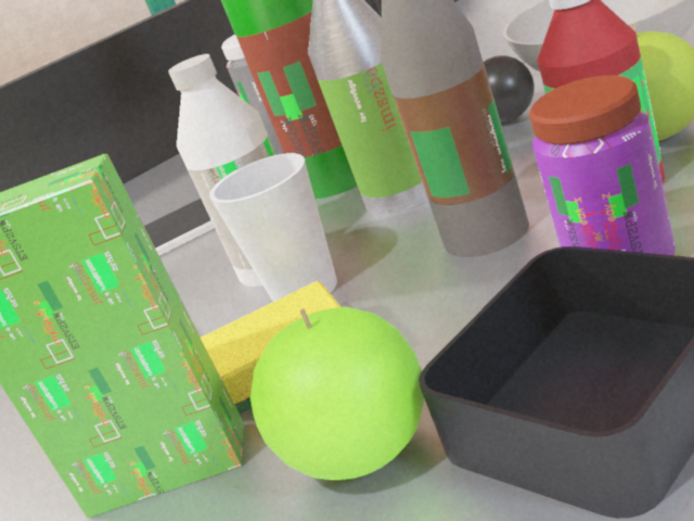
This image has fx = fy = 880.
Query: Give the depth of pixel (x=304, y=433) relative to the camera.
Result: 39.0 centimeters
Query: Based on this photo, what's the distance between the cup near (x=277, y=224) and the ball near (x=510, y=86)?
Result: 27.7 centimeters
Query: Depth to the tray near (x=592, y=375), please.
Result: 42.8 centimeters
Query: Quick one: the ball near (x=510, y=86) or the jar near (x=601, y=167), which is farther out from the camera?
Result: the ball
